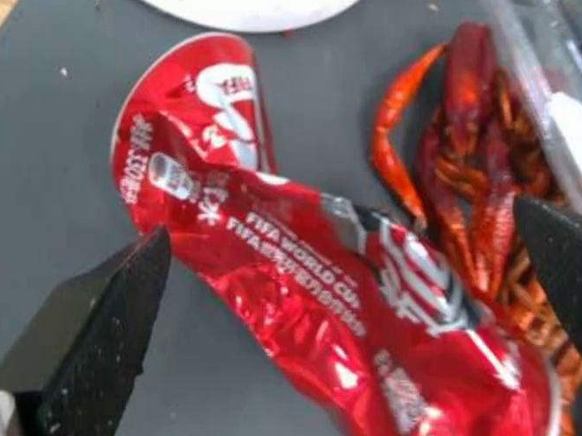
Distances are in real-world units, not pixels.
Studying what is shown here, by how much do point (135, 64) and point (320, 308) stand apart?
0.112 meters

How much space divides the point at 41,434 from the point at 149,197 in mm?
74

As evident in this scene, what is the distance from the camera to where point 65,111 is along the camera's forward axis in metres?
0.168

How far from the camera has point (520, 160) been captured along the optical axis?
0.172m

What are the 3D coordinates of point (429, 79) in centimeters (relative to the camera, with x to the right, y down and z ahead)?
(6.7, -5.0, 20.1)

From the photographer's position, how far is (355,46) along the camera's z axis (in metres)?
0.202

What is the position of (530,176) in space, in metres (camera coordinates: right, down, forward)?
(0.100, -0.013, 0.173)

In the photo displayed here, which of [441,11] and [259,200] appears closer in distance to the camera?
[259,200]

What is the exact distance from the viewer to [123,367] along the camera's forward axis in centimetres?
9.5

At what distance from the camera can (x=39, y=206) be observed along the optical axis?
6.23 inches

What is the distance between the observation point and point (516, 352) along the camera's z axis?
117mm

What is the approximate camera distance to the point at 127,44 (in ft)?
0.589

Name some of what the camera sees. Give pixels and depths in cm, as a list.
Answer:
- crushed red can (322, 289): 13.2 cm

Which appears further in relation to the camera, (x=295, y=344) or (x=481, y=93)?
(x=481, y=93)

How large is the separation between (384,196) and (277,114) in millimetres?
54

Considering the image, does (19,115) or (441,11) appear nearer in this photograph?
(19,115)

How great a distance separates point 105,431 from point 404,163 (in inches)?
5.67

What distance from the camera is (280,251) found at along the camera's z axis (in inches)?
5.24
